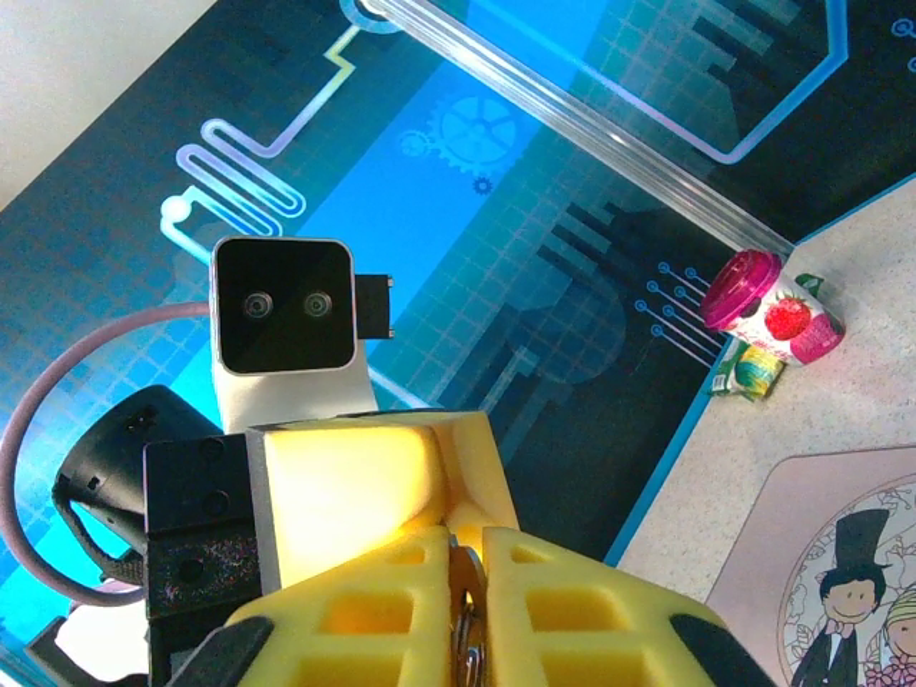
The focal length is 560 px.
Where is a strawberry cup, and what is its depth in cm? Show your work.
Pixel: (752, 301)
Edges: (759, 347), (790, 279)
Apparent size = sqrt((790 - 759)^2 + (347 - 279)^2) = 75 px
True size: about 7.4 cm
Distance from the camera = focal length * true size / apparent size = 560 * 7.4 / 75 = 55.3 cm
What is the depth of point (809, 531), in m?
0.282
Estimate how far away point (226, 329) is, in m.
0.164
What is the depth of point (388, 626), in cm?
7.2
